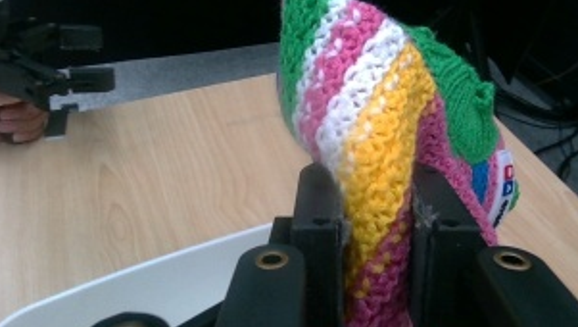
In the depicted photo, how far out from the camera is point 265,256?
70 mm

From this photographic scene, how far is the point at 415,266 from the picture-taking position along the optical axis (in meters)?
0.078

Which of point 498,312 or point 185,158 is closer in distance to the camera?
point 498,312

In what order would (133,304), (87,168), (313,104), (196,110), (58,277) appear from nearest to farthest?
1. (313,104)
2. (133,304)
3. (58,277)
4. (87,168)
5. (196,110)

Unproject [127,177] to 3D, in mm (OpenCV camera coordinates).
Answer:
(-168, 16, 453)

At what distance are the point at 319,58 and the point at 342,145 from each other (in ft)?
0.060

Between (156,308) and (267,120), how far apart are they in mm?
275

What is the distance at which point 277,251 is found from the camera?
0.233 ft

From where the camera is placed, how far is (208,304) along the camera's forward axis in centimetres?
33.4

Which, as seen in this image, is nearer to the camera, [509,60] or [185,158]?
[185,158]

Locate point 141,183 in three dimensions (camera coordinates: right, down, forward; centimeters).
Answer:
(-15.2, 2.1, 44.8)

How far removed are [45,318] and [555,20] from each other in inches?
66.45

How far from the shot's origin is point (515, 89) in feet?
5.246

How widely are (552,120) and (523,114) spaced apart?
4.16 inches

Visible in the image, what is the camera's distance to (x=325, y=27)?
0.085 meters

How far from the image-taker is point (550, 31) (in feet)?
4.713

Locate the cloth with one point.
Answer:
[394,129]

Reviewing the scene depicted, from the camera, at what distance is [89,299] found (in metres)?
0.273
